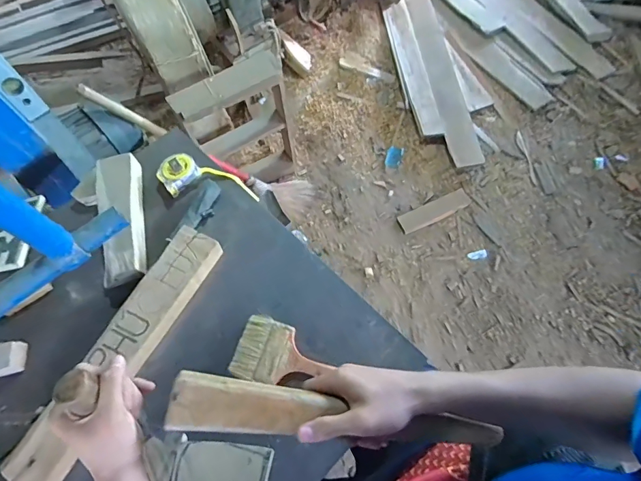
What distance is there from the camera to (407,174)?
1.640m

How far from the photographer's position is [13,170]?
81.0cm

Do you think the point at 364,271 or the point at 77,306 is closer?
the point at 77,306

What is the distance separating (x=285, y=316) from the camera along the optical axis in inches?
23.79

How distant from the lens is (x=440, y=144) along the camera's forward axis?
1.695 metres

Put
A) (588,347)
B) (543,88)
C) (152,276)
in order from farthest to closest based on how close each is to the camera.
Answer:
(543,88)
(588,347)
(152,276)

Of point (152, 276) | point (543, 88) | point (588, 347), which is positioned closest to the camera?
point (152, 276)

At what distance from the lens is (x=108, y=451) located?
362mm

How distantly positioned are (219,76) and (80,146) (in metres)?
0.487

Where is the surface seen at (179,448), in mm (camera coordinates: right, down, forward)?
(-182, 268, 507)

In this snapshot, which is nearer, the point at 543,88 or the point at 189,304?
the point at 189,304

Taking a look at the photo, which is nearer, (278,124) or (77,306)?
(77,306)

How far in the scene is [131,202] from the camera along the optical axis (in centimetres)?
67.5

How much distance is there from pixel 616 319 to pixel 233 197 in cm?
129.5

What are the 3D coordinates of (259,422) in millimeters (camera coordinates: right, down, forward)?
(-60, 179, 389)

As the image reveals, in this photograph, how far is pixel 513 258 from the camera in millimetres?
1431

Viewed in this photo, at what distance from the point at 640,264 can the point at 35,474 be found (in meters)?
1.743

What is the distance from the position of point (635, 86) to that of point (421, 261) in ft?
4.351

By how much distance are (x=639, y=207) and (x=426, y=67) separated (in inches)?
40.64

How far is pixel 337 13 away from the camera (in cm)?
201.7

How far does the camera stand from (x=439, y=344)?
129.8cm

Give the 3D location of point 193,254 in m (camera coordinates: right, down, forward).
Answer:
(-0.200, 0.022, 0.618)

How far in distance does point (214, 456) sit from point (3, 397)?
0.334m
